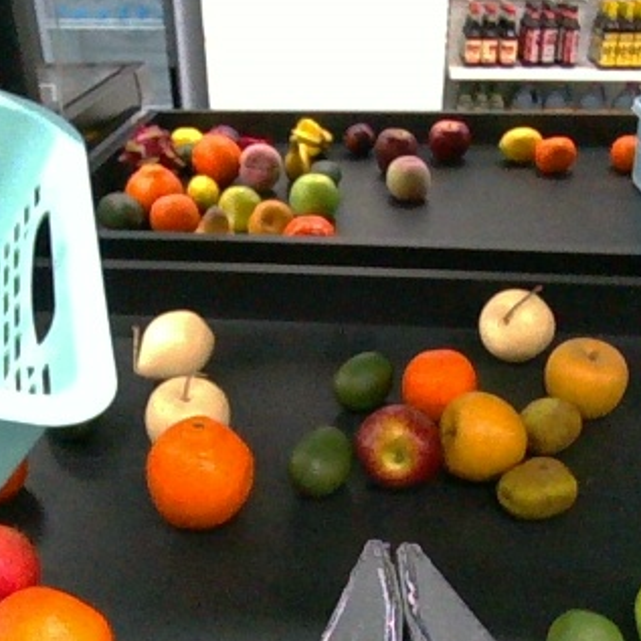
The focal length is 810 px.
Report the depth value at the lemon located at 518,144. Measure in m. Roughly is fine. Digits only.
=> 1.8
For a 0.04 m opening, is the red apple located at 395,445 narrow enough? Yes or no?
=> No
